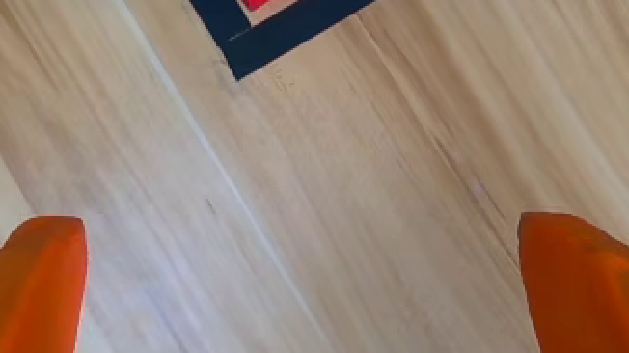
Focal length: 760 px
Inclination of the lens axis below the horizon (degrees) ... 84
